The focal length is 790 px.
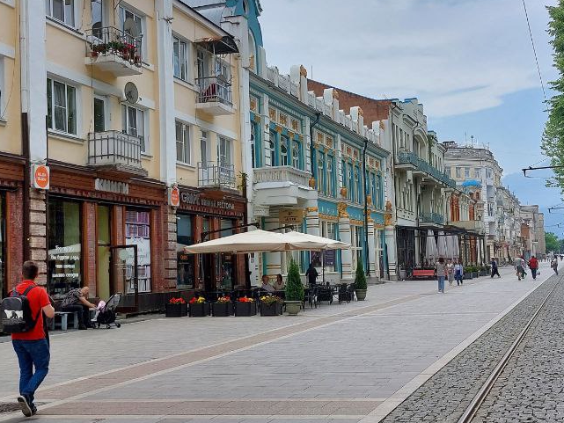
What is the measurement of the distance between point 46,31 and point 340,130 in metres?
25.8

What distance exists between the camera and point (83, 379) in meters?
11.1

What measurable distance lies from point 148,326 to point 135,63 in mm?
7821

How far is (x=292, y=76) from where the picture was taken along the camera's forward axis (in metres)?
39.3

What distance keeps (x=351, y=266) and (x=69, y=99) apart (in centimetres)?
2678

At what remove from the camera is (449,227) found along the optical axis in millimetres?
73661

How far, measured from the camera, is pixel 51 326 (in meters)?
19.7

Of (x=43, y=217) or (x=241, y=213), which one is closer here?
(x=43, y=217)

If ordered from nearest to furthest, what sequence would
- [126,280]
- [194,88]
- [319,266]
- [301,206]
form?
[126,280] < [194,88] < [301,206] < [319,266]

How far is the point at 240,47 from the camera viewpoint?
3194cm

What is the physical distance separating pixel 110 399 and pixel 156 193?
16244 millimetres

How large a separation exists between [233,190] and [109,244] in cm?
803

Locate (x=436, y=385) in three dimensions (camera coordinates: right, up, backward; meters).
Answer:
(1.92, -2.16, -9.72)

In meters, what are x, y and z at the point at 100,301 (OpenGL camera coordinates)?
(-4.71, -2.33, -20.72)

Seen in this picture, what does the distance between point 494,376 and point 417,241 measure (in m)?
54.4

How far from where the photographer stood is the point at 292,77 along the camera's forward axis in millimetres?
39104

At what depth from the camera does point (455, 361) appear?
468 inches

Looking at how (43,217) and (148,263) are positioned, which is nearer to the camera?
(43,217)

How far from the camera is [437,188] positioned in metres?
73.5

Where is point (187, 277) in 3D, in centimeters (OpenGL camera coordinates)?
(-326, -229, -2758)

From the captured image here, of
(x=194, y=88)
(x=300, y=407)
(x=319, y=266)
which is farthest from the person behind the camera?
(x=319, y=266)

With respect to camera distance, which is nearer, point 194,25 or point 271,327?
point 271,327

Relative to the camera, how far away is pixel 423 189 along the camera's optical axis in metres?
69.1
